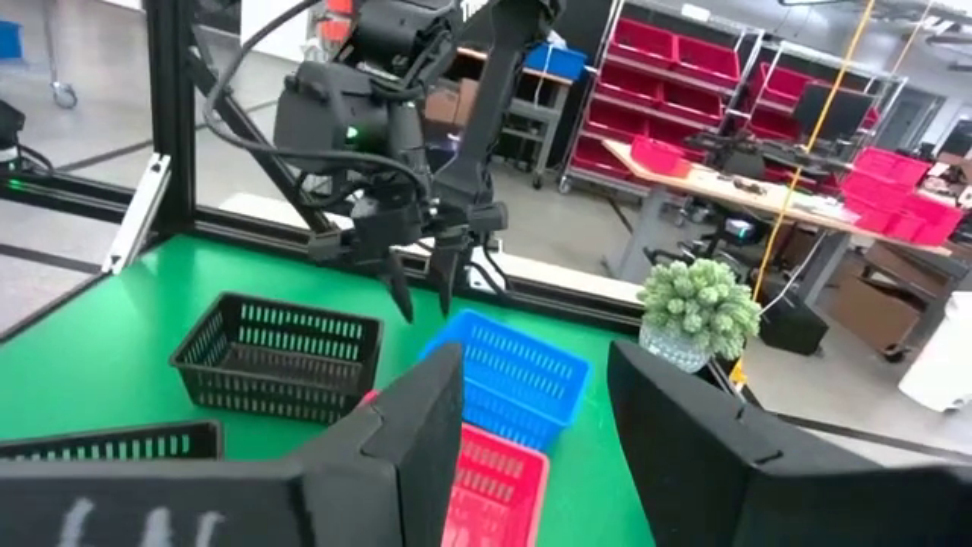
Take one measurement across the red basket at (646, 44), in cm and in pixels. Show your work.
Actual span ≈ 50.6 cm
Edge pixels: (613, 34), (676, 53)
Span in the image = sqrt((676 - 613)^2 + (53 - 34)^2) = 66 px
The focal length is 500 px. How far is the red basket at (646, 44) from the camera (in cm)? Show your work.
Depth = focal length * actual span / span in the image = 500 * 50.6 / 66 = 383.3 cm
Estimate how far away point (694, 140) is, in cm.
298.1
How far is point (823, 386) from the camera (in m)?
2.44
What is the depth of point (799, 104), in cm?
351.8
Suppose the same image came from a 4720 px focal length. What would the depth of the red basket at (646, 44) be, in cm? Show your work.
Depth = focal length * actual span / span in the image = 4720 * 50.6 / 66 = 3618.7 cm
